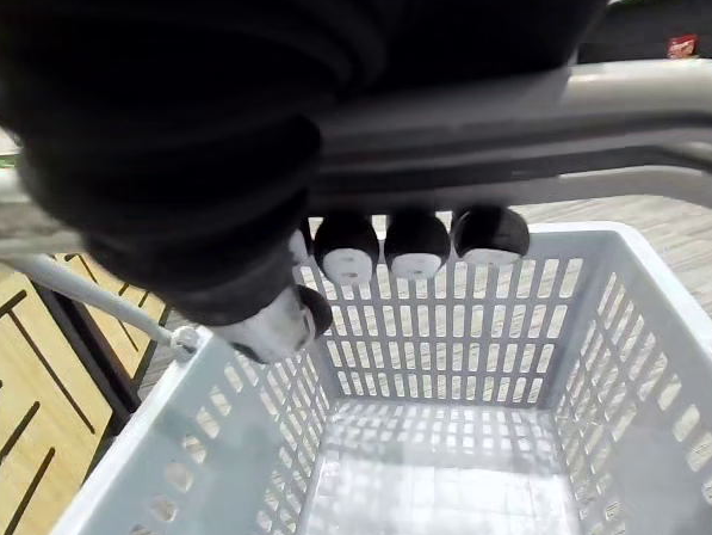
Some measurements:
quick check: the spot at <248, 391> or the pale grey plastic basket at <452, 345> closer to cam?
the spot at <248, 391>

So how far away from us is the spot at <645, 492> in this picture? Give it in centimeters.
18 centimeters

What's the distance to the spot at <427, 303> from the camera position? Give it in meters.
0.30 meters

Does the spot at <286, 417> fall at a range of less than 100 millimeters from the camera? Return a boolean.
false

